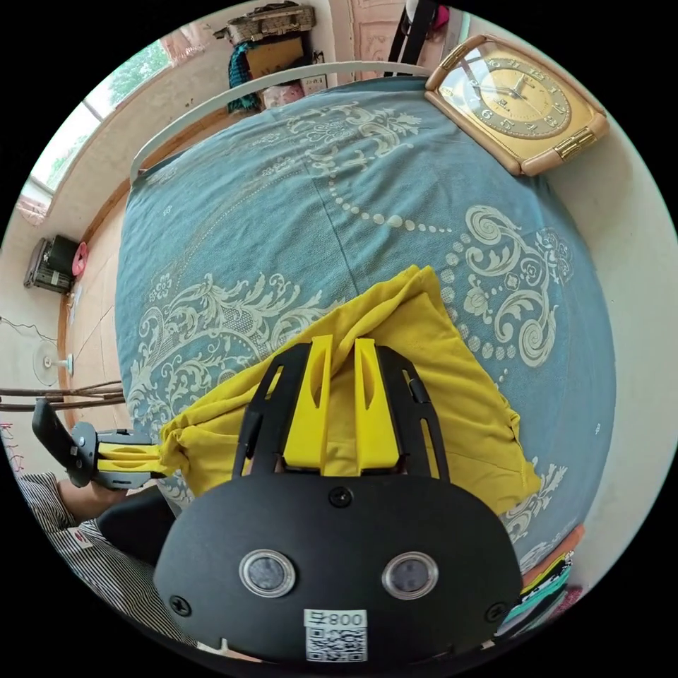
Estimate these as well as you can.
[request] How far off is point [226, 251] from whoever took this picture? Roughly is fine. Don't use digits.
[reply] Nine inches
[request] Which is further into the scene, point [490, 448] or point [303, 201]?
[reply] Point [303, 201]
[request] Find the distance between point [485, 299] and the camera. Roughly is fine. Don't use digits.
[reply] Eight inches
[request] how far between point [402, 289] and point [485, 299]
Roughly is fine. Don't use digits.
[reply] Five inches
